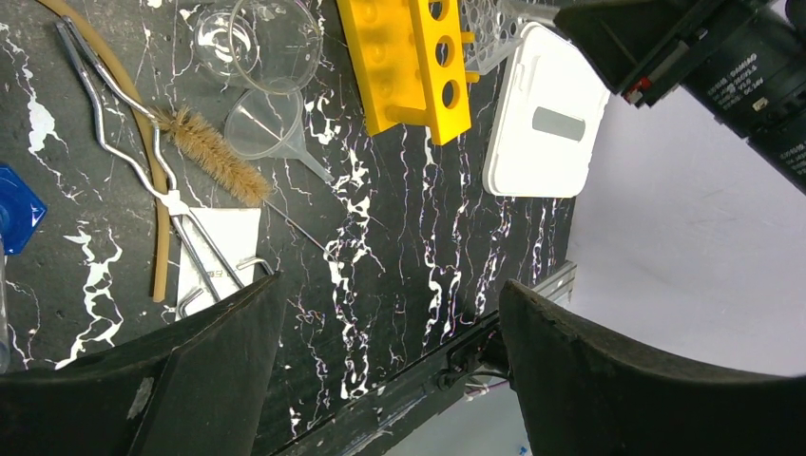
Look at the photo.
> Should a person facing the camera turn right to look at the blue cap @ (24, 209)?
yes
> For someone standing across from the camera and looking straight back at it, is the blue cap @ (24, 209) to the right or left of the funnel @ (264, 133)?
right
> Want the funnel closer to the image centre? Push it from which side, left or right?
left
